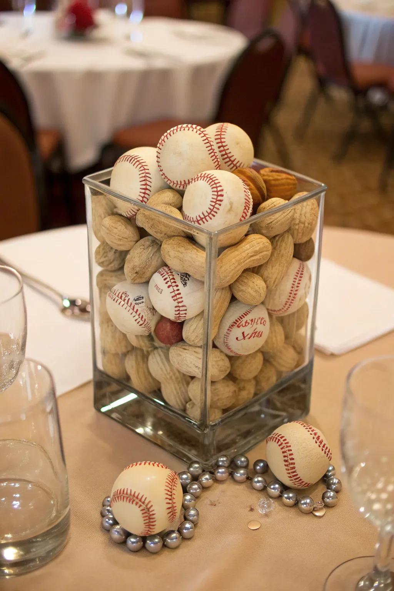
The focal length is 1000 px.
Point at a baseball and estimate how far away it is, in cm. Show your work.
Position in the image: (146, 498)
Edge pixels: (128, 531), (164, 464)
Span in the image = √((164 - 128)² + (531 - 464)²) = 76 px
True span ≈ 7.1 cm
Distance = focal length · true span / span in the image = 1000 · 7.1 / 76 = 93.4 cm
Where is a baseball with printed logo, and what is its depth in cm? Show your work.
Position in the image: (217, 204)
Edge pixels: (200, 173), (237, 241)
Span in the image = √((237 - 200)² + (241 - 173)²) = 77 px
True span ≈ 7.6 cm
Distance = focal length · true span / span in the image = 1000 · 7.6 / 77 = 98.7 cm
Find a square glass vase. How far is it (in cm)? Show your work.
Position in the image: (204, 366)
Edge pixels: (199, 460), (256, 160)
Span in the image = √((256 - 199)² + (460 - 160)²) = 305 px
True span ≈ 32.0 cm
Distance = focal length · true span / span in the image = 1000 · 32.0 / 305 = 104.9 cm
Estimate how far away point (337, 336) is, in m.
1.271
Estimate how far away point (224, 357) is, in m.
1.024
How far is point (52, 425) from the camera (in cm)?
91.0
